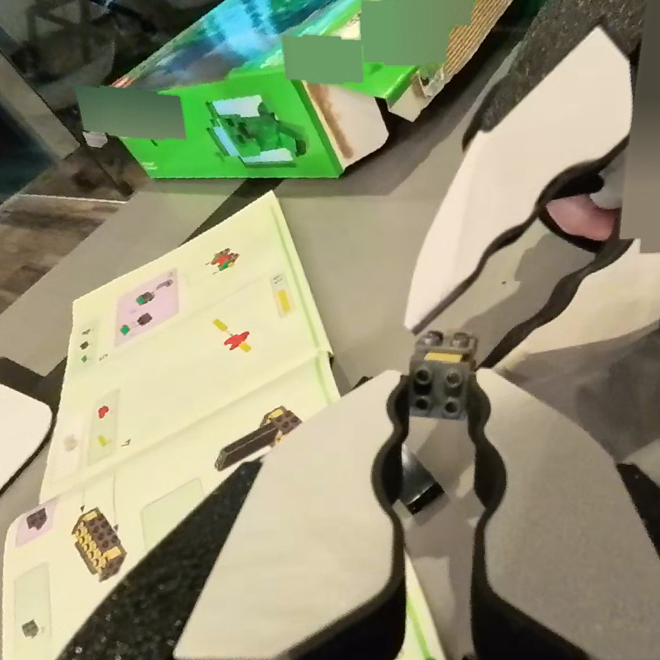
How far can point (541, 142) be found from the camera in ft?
0.46

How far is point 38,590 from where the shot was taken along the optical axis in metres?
0.24

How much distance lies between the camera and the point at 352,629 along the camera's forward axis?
2.46 inches

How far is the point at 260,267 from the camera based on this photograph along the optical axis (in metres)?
0.36

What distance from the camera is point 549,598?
6.1 cm

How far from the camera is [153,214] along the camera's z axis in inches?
20.01

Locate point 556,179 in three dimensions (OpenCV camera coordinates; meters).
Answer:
(0.062, -0.041, 0.139)

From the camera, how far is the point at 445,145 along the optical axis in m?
0.37

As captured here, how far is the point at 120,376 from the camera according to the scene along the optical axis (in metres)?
0.34

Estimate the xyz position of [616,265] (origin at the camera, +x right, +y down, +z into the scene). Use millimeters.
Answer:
(81, -19, 137)

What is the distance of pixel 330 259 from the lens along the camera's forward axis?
0.34 m

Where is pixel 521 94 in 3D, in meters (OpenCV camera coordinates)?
(0.053, -0.063, 0.144)
